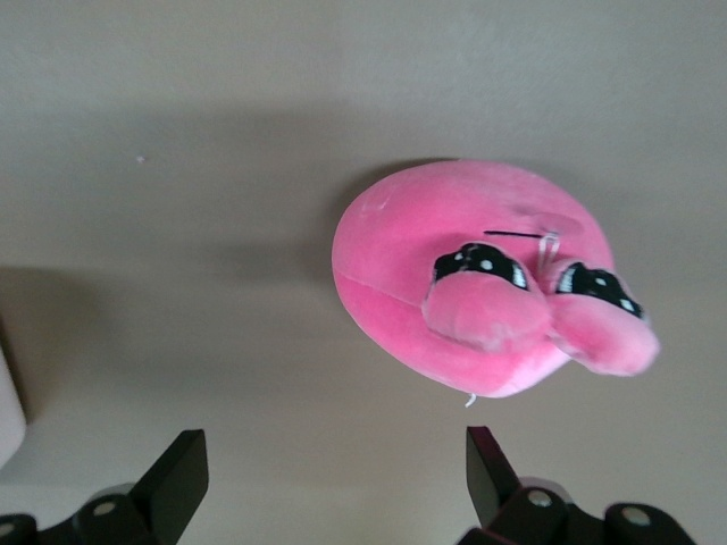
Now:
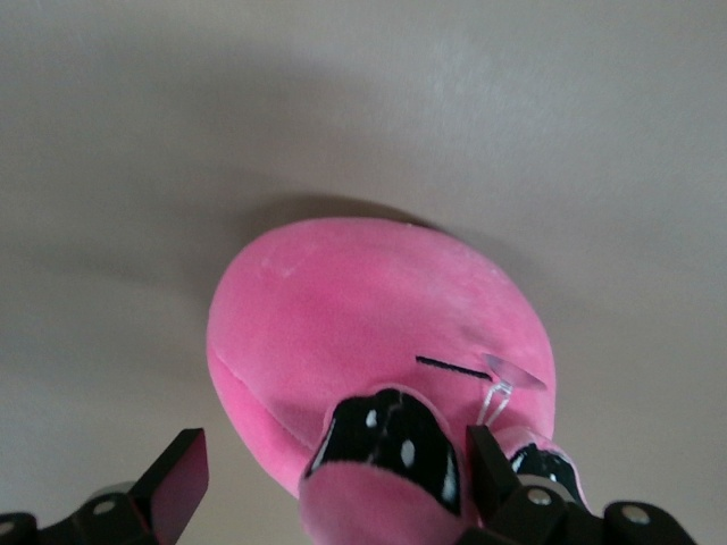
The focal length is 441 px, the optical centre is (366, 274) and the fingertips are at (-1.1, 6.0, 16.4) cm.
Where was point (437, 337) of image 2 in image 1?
[496, 217]
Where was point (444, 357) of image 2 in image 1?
[504, 228]
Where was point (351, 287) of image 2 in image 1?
[427, 200]
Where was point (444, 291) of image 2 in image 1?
[495, 190]
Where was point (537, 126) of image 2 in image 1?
[546, 63]
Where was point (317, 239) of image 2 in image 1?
[396, 181]
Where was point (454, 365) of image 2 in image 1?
[513, 232]
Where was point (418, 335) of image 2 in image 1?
[481, 218]
